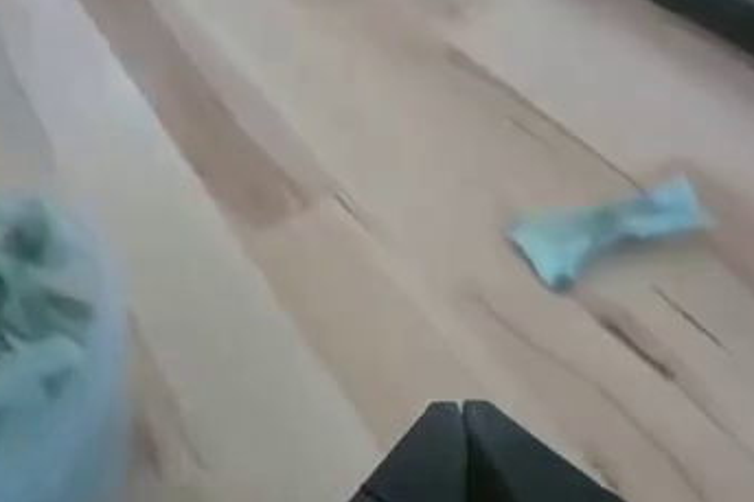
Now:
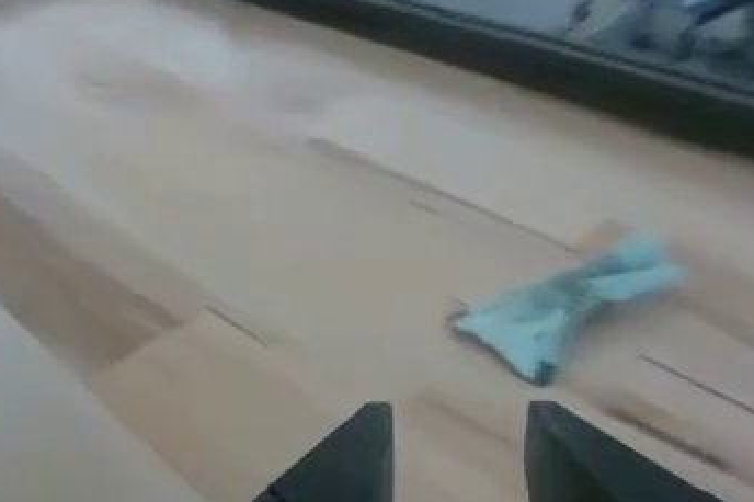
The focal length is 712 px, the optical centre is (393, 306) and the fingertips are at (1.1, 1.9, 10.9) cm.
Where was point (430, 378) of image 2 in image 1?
[476, 272]
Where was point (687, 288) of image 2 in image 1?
[717, 232]
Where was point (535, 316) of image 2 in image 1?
[567, 238]
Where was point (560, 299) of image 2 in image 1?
[591, 227]
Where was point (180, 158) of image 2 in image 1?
[338, 55]
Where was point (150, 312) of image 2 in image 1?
[291, 188]
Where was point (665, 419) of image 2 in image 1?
[642, 334]
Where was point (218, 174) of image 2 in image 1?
[364, 73]
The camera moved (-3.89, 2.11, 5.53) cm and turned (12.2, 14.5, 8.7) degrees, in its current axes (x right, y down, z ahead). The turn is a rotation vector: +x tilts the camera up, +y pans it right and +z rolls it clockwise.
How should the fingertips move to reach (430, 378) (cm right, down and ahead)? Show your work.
Match in image 1: (476, 272)
Lens distortion: small
Corrected for the turn = (476, 272) rotated by (-12.2, -14.5, -8.7) degrees = (300, 427)
Parallax in x = 300 − 430 = -130 px
Pixels from centre = 300 − 393 = -93 px
Depth = (focal length × move right − pixels from centre × move ahead) / parallax = (712 × (-3.89) − (-93) × 5.53) / (-130) = (-2769.68 − (-514.29)) / (-130) = -2255.39 / (-130) = 17.3 cm
Right of the camera = (x − centre x) × depth / focal length = (430 − 393) × 17.3 / 712 = 0.9 cm
Down from the camera = (y − centre y) × depth / focal length = (378 − 306) × 17.3 / 712 = 1.7 cm
Offset = (right, down, depth) − fingertips = (0.9, 1.7, 17.3) − (1.1, 1.9, 10.9) = (-0.2, -0.2, 6.4) cm
Would closing now pinch that exact spot? no
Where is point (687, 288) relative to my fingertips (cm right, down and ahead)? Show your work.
Match in image 1: (717, 232)
Lens distortion: small
Corrected for the turn = (717, 232) rotated by (-12.2, -14.5, -8.7) degrees = (515, 353)
Parallax in x = 515 − 687 = -172 px
Pixels from centre = 515 − 393 = 122 px
Depth = (focal length × move right − pixels from centre × move ahead) / parallax = (712 × (-3.89) − 122 × 5.53) / (-172) = (-2769.68 − 674.66) / (-172) = -3444.34 / (-172) = 20.0 cm
Right of the camera = (x − centre x) × depth / focal length = (687 − 393) × 20.0 / 712 = 8.3 cm
Down from the camera = (y − centre y) × depth / focal length = (288 − 306) × 20.0 / 712 = -0.5 cm
Offset = (right, down, depth) − fingertips = (8.3, -0.5, 20.0) − (1.1, 1.9, 10.9) = (7.2, -2.4, 9.1) cm
Would closing now pinch that exact spot? no
